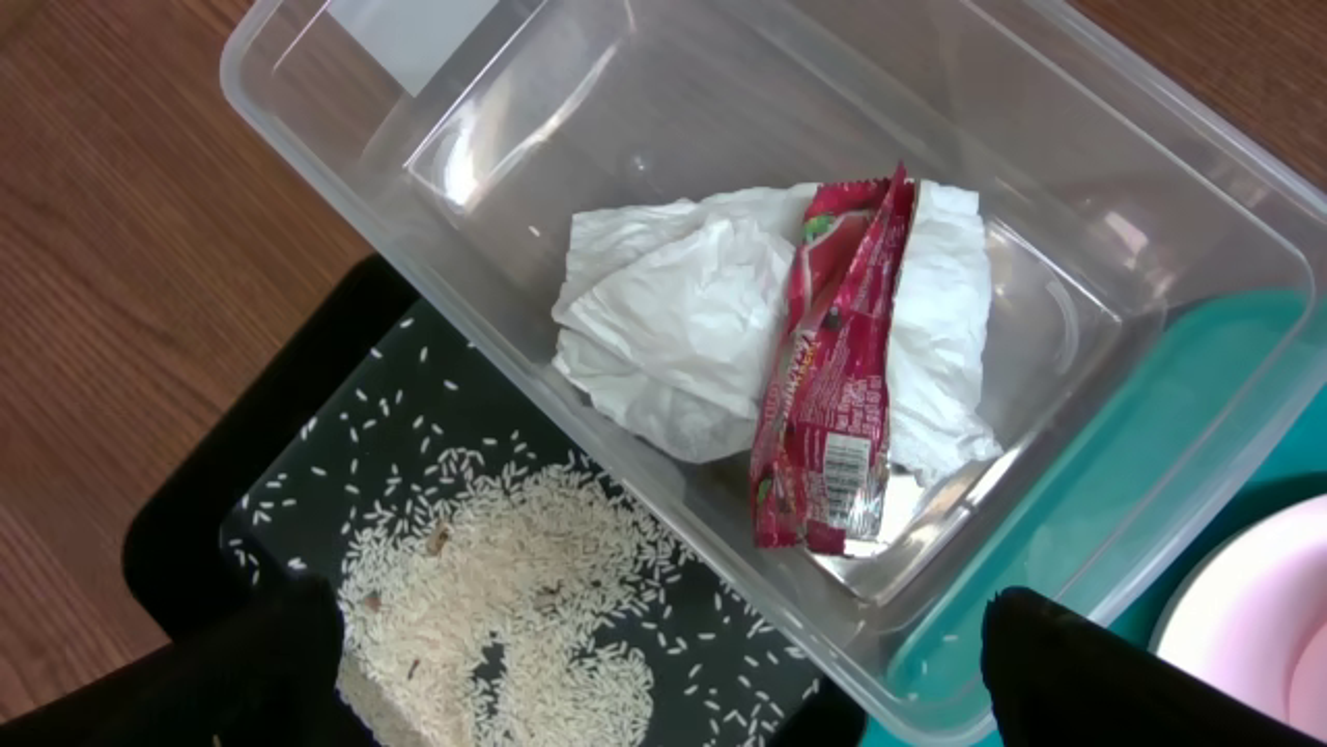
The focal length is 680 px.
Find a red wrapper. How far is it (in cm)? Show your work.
Pixel: (830, 353)
Opposite edges: (810, 550), (847, 183)
Span in the image = √((847 − 810)² + (550 − 183)²) = 369 px
Actual span ≈ 12.7 cm
Distance from the camera = focal length × actual span / span in the image = 680 × 12.7 / 369 = 23.4 cm
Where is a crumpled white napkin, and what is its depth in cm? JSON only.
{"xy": [664, 310], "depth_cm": 23.7}
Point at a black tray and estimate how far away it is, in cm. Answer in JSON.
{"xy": [312, 416], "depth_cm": 31.5}
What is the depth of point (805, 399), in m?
0.232
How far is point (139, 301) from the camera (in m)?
0.336
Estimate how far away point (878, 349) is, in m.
0.239
